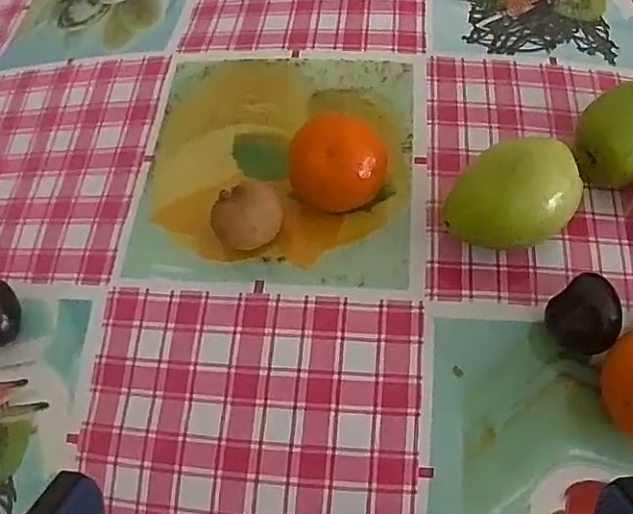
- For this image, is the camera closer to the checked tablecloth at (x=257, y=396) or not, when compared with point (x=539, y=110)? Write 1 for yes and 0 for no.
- 1
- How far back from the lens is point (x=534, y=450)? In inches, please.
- 7.2 inches
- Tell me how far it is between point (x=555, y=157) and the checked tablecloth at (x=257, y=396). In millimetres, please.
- 135 millimetres
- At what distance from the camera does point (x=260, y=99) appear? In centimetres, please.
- 26.0 centimetres
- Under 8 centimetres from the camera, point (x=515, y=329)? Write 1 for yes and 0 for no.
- 0
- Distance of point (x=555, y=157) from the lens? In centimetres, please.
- 19.5 centimetres
